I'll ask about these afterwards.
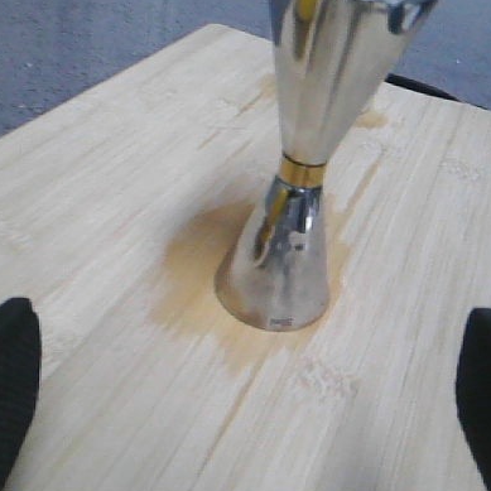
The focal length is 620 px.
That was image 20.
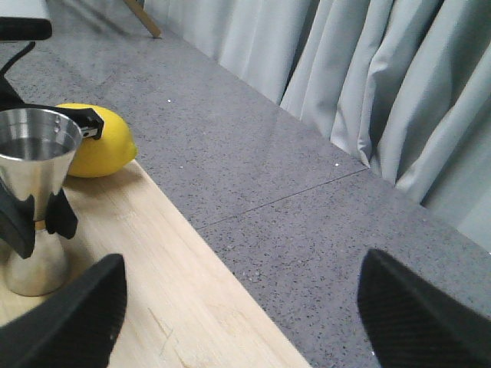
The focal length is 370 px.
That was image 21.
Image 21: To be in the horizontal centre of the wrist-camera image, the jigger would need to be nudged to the right.
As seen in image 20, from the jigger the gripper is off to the left.
